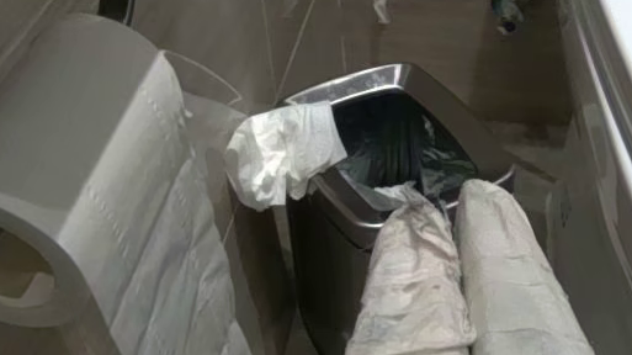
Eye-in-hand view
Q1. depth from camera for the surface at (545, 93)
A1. Maybe 46.3 in.

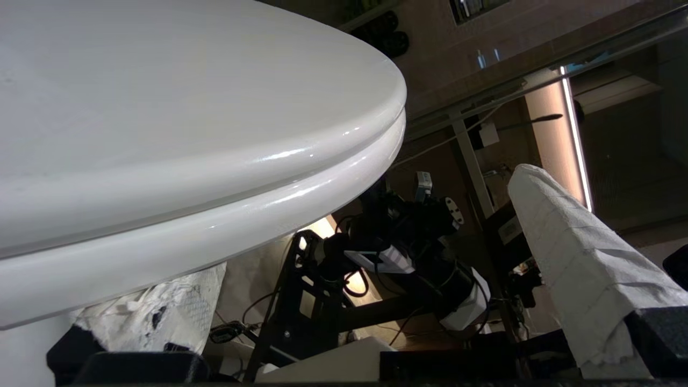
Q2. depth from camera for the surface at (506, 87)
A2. Maybe 37.7 in.

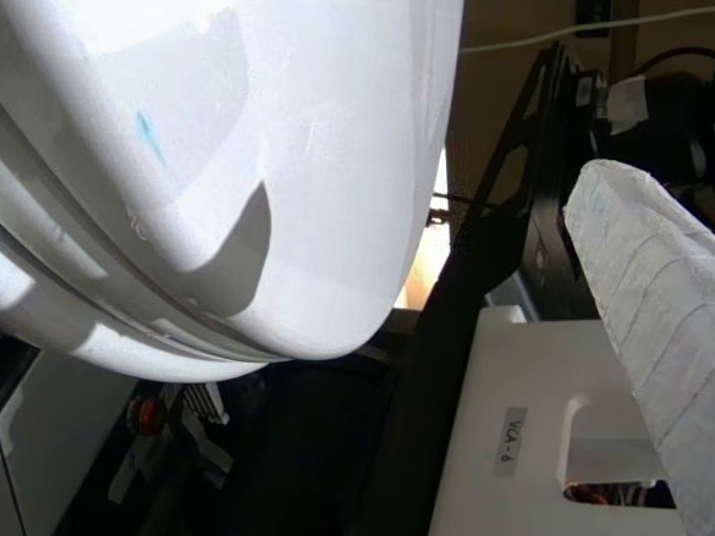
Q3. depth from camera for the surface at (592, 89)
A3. Maybe 24.8 in.

